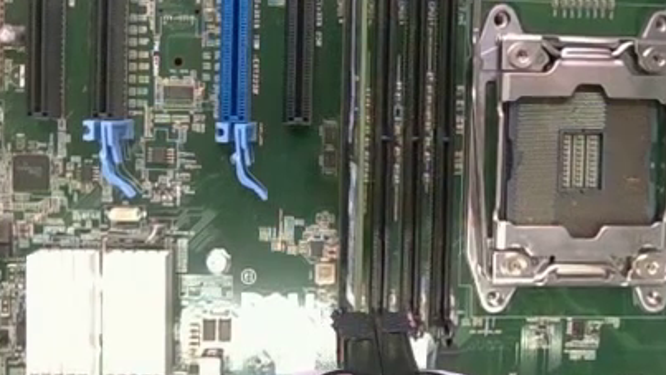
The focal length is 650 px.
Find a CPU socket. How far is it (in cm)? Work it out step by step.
Location: (584, 187)
Edge pixels: (586, 37), (586, 284)
Apparent size = 284 − 37 = 247 px
Real size ≈ 8.4 cm
Depth = focal length × real size ÷ apparent size = 650 × 8.4 ÷ 247 = 22.1 cm
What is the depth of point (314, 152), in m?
0.219
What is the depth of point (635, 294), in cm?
22.5
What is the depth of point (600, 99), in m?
0.220
